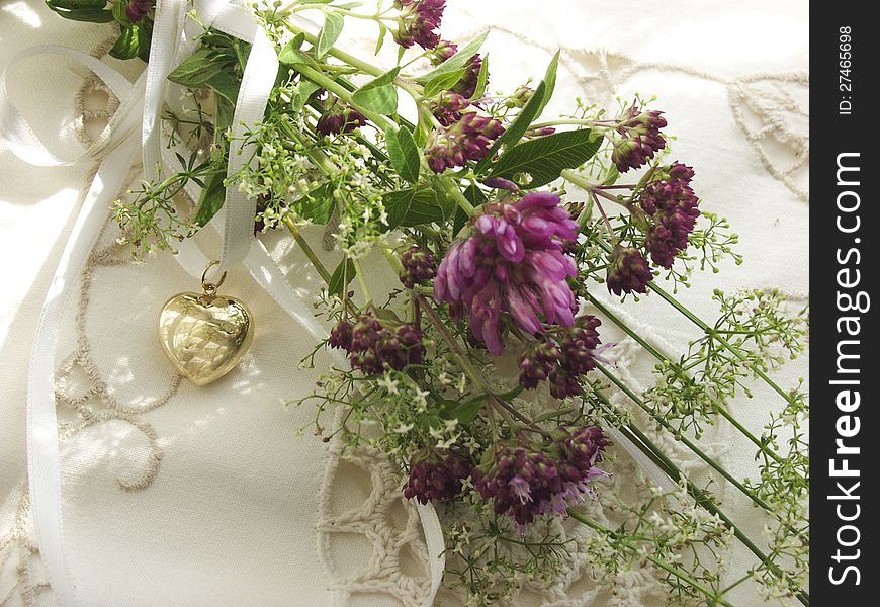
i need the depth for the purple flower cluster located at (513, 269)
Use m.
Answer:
0.215
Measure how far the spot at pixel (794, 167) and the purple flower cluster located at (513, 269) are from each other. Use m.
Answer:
0.120
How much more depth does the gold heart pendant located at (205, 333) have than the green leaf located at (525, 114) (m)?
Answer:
0.049
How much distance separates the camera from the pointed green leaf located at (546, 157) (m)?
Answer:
0.234
